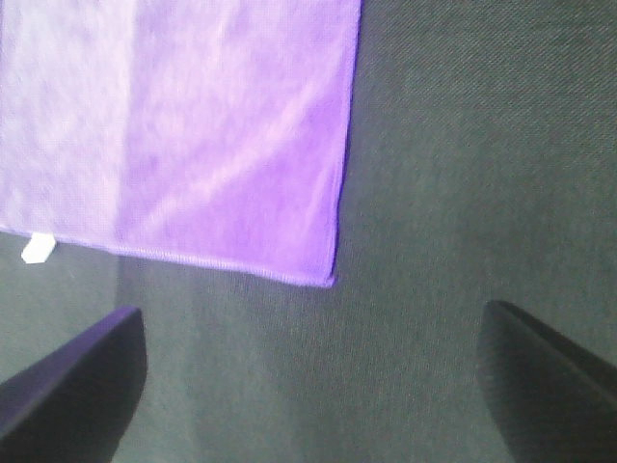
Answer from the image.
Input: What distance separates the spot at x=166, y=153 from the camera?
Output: 34.5 cm
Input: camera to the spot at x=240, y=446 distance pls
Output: 33.4 cm
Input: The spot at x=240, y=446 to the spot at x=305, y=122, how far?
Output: 22.3 cm
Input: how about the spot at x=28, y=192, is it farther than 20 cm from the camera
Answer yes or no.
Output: yes
